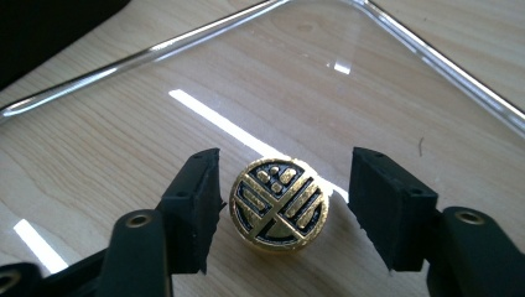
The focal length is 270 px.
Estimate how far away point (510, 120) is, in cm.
13.3
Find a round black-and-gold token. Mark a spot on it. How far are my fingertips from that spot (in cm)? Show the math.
Where the fingertips would meet: at (283, 164), depth: about 11.2 cm
Round black-and-gold token: at (277, 194), depth: about 8.8 cm
Forward = object depth - fingertip depth = 8.8 - 11.2 = -2.4 cm
Right of the fingertips: about -0.4 cm
Down from the fingertips: about 0.9 cm
Straight-line distance = sqrt(forward^2 + right^2 + down^2) = sqrt((-2.4)^2 + (-0.4)^2 + 0.9^2) = 2.6 cm
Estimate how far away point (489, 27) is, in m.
0.166
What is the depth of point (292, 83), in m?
0.150
